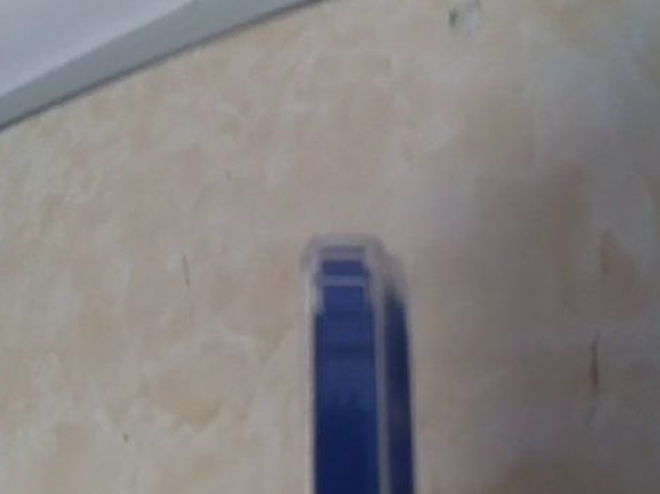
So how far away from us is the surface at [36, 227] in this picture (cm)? 30.7 cm
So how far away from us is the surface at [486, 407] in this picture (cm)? 16.3 cm
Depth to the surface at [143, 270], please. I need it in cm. 25.2 cm
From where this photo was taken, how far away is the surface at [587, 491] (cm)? 14.3 cm
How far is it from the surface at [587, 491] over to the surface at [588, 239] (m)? 0.056 m
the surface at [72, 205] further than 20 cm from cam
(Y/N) Y
